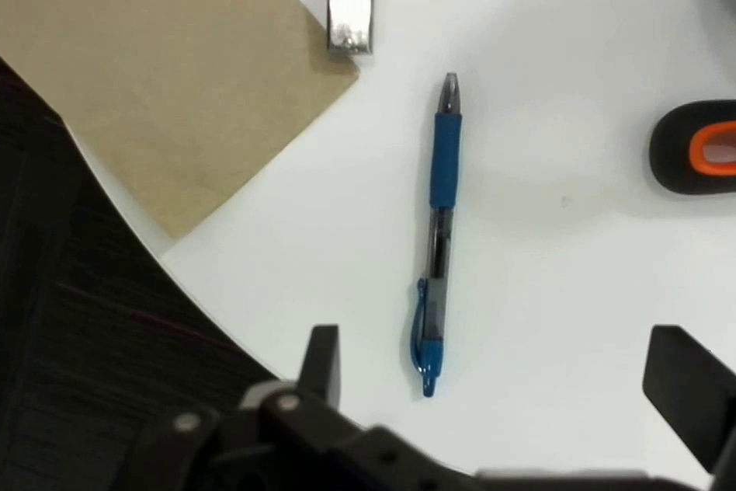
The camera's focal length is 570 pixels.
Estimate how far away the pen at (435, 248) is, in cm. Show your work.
Physical span: about 13.9 cm
Endpoints: (423, 390), (450, 73)
Apparent span = sqrt((450 - 423)^2 + (390 - 73)^2) = 318 px
Depth = focal length * physical span / apparent span = 570 * 13.9 / 318 = 24.9 cm
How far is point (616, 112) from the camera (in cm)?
24.3
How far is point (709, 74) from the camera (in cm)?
24.0
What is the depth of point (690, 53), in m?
0.24
